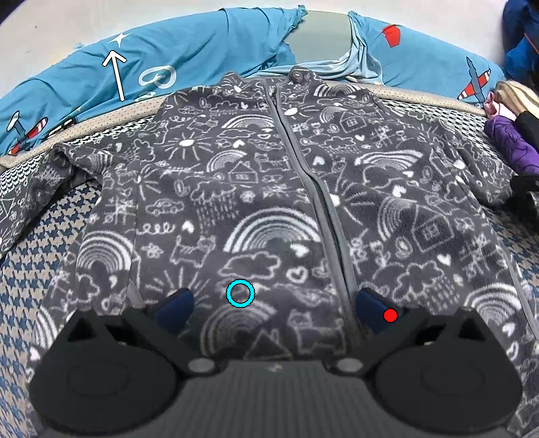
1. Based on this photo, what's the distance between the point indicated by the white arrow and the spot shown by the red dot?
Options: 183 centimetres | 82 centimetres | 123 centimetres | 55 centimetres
55 centimetres
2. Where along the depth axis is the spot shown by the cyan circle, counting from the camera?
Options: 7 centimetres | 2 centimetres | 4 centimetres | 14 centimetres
14 centimetres
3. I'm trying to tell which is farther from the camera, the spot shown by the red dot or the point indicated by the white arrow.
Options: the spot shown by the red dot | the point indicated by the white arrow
the point indicated by the white arrow
